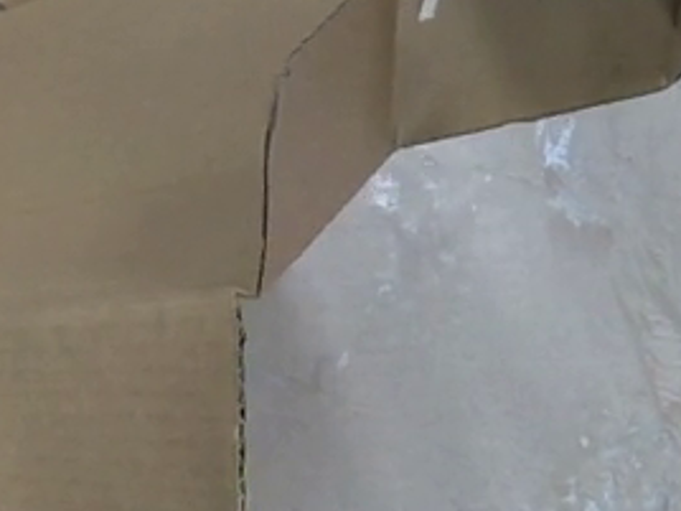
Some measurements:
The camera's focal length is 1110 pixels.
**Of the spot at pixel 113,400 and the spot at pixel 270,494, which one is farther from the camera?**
spot at pixel 270,494

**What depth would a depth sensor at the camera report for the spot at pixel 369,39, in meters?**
0.191

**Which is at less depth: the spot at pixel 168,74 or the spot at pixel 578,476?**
spot at pixel 168,74

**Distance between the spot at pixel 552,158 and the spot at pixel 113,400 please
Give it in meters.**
0.229

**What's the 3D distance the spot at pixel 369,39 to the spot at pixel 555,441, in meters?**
0.190

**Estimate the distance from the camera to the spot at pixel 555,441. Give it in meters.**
0.344

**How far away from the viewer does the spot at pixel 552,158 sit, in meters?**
0.381

